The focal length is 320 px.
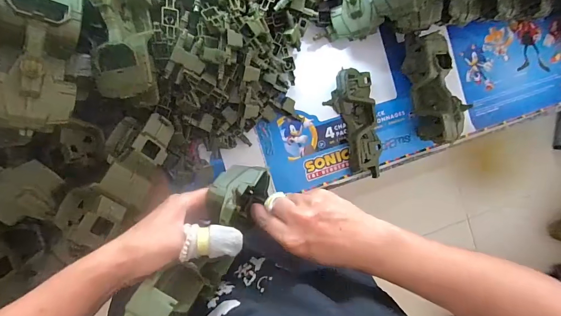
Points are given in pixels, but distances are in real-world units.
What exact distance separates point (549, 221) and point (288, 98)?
158.2cm

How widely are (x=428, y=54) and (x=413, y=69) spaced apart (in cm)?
4.6

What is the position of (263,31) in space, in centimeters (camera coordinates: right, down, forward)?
(-2.4, -17.9, 45.0)

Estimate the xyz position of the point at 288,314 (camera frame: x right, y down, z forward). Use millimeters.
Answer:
(6, 115, 232)

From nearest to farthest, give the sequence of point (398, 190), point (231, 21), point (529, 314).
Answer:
point (529, 314) < point (231, 21) < point (398, 190)

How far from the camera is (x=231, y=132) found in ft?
1.588

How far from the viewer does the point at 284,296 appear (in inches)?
10.37

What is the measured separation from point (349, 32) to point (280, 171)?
24.7 centimetres

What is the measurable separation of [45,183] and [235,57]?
291 millimetres

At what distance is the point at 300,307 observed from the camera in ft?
0.803

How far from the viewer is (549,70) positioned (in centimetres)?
60.2

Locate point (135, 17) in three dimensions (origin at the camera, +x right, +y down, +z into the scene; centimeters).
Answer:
(-19.0, -18.4, 41.4)

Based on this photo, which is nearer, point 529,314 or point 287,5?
point 529,314

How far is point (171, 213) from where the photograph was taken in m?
0.281

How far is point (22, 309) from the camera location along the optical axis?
9.35 inches

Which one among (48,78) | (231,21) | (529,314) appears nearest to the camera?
(529,314)

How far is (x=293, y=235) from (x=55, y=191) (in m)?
0.319

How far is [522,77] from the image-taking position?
23.28 inches

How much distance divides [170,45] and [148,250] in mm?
273

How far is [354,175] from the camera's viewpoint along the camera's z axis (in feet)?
1.790

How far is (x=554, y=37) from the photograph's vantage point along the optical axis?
587mm

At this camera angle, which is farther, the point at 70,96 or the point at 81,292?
the point at 70,96
